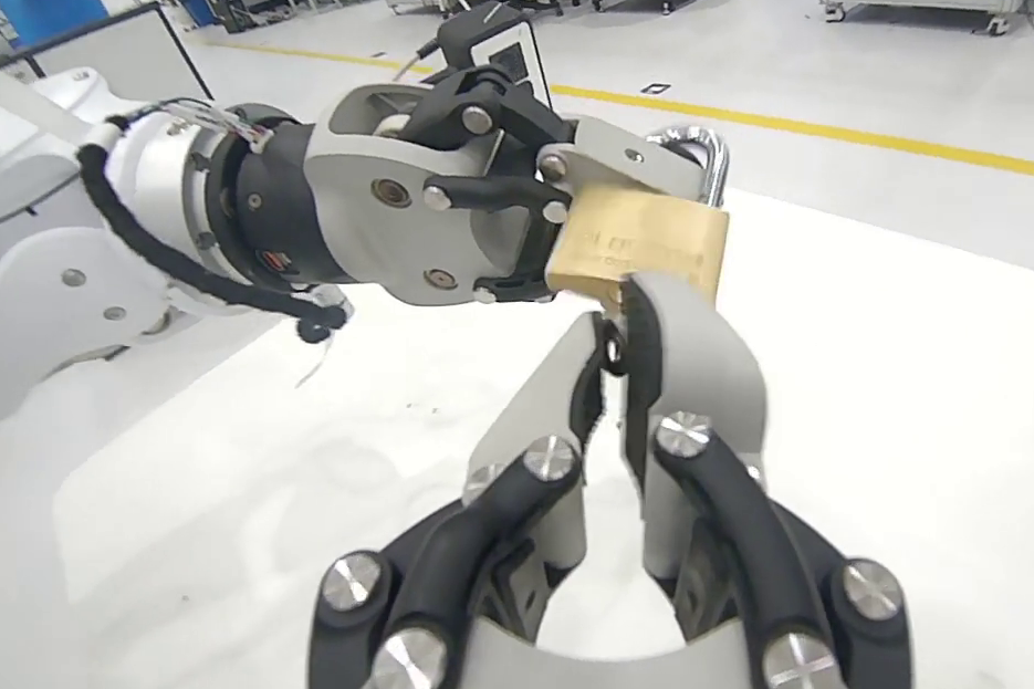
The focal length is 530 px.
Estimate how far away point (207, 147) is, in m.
0.17
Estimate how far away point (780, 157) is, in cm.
191.1
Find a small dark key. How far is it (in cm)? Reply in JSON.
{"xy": [605, 346], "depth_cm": 11.7}
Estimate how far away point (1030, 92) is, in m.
1.96
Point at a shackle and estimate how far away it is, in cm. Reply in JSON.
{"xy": [702, 153], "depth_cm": 17.1}
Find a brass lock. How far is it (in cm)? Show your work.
Position in the image: (639, 249)
Edges: (566, 220), (728, 217)
Span in the image = sqrt((728 - 566)^2 + (220 - 217)^2) = 162 px
True span: about 4.6 cm
Distance from the camera = focal length * true span / span in the image = 530 * 4.6 / 162 = 15.0 cm
